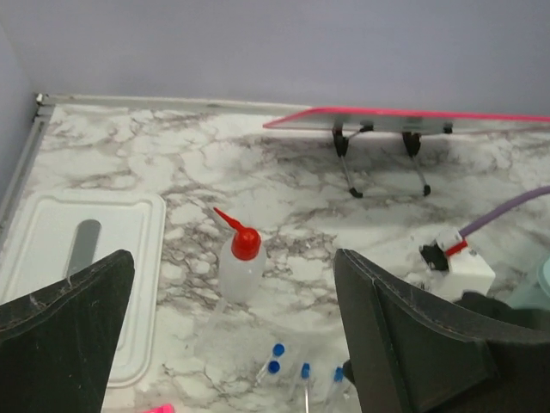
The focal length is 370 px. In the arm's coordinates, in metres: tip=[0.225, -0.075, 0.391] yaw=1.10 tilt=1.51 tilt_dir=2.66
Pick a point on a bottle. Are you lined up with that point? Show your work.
Bottle: at (243, 255)
Spot straight below the gripper: (208, 409)
Gap right in the image: about 0.029 m
Gap up in the image: about 0.143 m
Image right, in the arm's axes = (cos(yaw), sin(yaw)) = (cos(1.10), sin(1.10)) = (0.454, 0.891)
Image up, in the arm's axes = (-sin(yaw), cos(yaw)) = (-0.891, 0.454)
Move = gap right * image right + gap up * image up = 0.029 * (0.454, 0.891) + 0.143 * (-0.891, 0.454) = (-0.114, 0.091) m
New position = tip + move = (0.225, -0.075) + (-0.114, 0.091) = (0.111, 0.016) m
Length of the move = sqrt((-0.114)^2 + 0.091^2) = 0.146 m
Lined up (within 0.02 m)? 0.146 >= 0.02, so no
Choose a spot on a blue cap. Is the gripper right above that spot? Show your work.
Blue cap: at (307, 366)
Spot straight below the gripper: (208, 409)
Gap right in the image: about 0.126 m
Gap up in the image: about 0.050 m
Image right, in the arm's axes = (cos(yaw), sin(yaw)) = (cos(1.10), sin(1.10)) = (0.454, 0.891)
Image up, in the arm's axes = (-sin(yaw), cos(yaw)) = (-0.891, 0.454)
Move = gap right * image right + gap up * image up = 0.126 * (0.454, 0.891) + 0.050 * (-0.891, 0.454) = (0.013, 0.135) m
New position = tip + move = (0.225, -0.075) + (0.013, 0.135) = (0.238, 0.060) m
Length of the move = sqrt(0.013^2 + 0.135^2) = 0.136 m
Lined up (within 0.02 m)? 0.136 >= 0.02, so no
